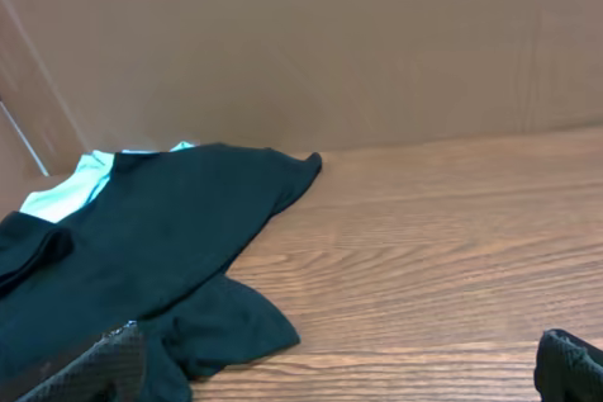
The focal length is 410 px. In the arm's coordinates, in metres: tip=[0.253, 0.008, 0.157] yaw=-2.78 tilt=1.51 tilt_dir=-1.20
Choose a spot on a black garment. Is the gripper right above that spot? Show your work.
Black garment: at (42, 287)
Going straight down, the gripper lands: below the image
Error right in the image ~ -0.254 m
Error up in the image ~ 0.180 m
Image right, in the arm's axes = (cos(yaw), sin(yaw)) = (cos(-2.78), sin(-2.78)) = (-0.935, -0.354)
Image up, in the arm's axes = (-sin(yaw), cos(yaw)) = (0.354, -0.935)
Move = error right * image right + error up * image up = -0.254 * (-0.935, -0.354) + 0.180 * (0.354, -0.935) = (0.301, -0.078) m
Target = tip + move = (0.253, 0.008) + (0.301, -0.078) = (0.554, -0.070) m
Distance to move = sqrt(0.301**2 + (-0.078)**2) = 0.311 m
Lined up (within 0.02 m)? 0.311 >= 0.02, so no
